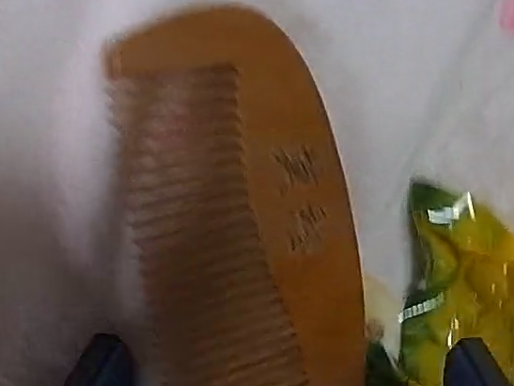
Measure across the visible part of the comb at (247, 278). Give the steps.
Actual size ~ 4.3 cm
Opposite edges: (144, 302), (358, 254)
Apparent size = sqrt((358 - 144)**2 + (302 - 254)**2) = 219 px
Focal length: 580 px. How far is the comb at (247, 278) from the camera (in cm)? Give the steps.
Depth = focal length * actual size / apparent size = 580 * 4.3 / 219 = 11.4 cm
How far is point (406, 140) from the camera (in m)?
0.128
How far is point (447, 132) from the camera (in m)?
0.135
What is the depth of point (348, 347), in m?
0.118
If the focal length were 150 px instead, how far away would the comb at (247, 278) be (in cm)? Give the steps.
Depth = focal length * actual size / apparent size = 150 * 4.3 / 219 = 2.9 cm
